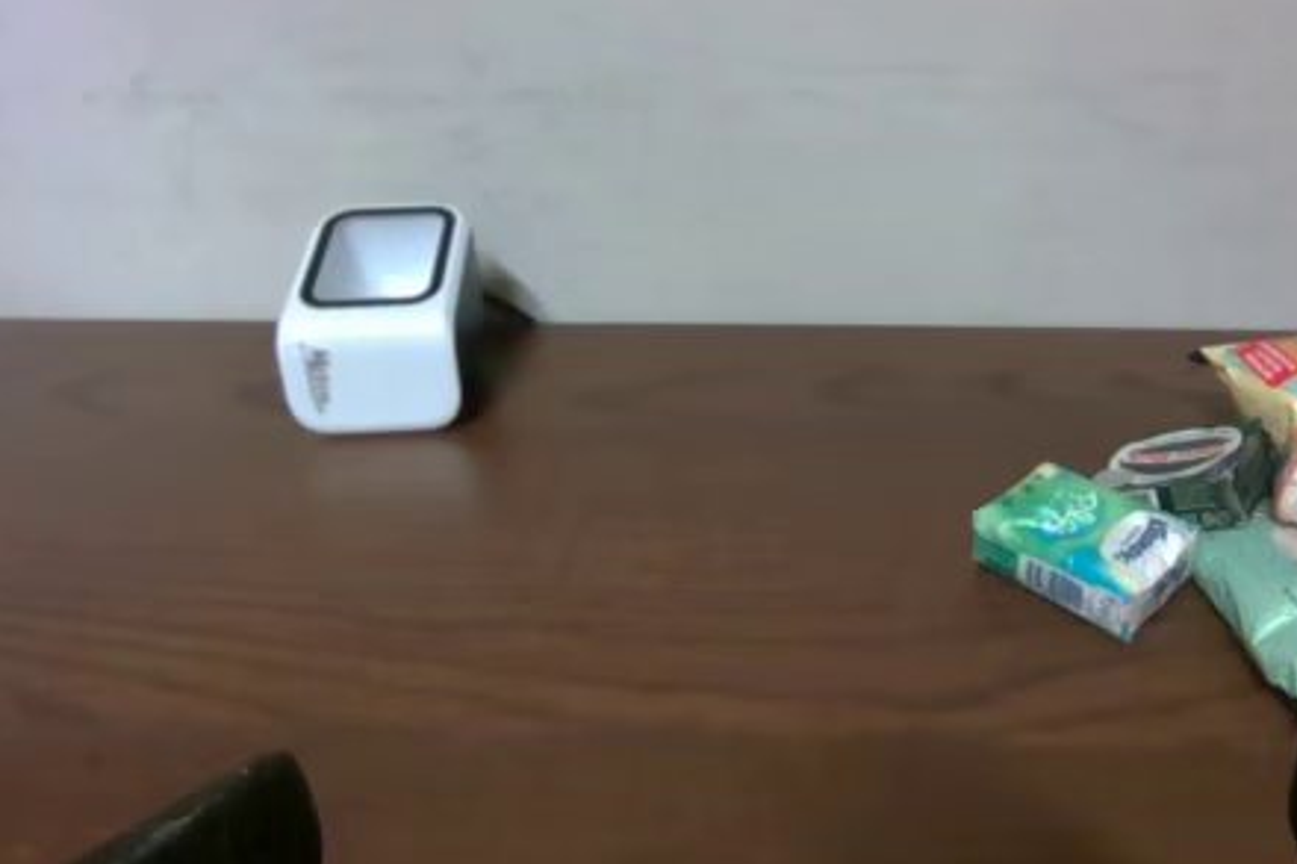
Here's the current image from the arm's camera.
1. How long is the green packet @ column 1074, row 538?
0.076 meters
